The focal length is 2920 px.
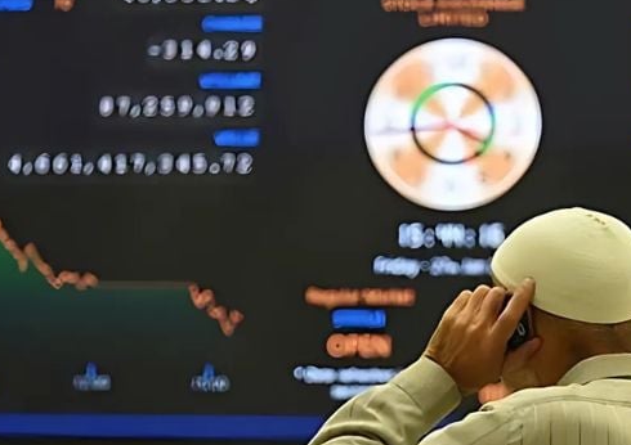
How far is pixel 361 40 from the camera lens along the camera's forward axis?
17.3 ft

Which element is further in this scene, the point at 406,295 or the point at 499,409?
the point at 406,295

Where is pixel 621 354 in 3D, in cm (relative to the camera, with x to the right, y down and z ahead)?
(30, 13, 288)

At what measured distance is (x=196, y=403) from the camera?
5000 millimetres

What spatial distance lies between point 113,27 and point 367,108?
0.52 meters

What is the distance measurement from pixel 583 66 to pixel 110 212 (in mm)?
885

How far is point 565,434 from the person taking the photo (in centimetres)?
267

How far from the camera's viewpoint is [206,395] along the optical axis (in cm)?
500

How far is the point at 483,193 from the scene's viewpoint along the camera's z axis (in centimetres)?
509

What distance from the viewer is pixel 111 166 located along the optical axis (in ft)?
17.2

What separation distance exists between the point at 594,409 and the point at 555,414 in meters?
0.05

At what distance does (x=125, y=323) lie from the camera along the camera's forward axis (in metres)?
5.10

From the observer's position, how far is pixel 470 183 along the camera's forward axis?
5.10 m

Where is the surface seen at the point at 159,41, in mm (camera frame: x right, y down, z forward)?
(-287, -331, 5339)

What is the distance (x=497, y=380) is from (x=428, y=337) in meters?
1.98

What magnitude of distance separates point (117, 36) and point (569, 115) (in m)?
0.86

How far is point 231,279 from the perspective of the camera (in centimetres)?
511

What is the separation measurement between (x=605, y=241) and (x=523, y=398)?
0.26 meters

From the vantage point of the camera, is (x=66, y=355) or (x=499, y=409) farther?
(x=66, y=355)

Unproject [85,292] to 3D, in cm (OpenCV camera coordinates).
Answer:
(-40, 12, 513)

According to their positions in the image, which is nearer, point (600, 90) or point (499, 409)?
point (499, 409)
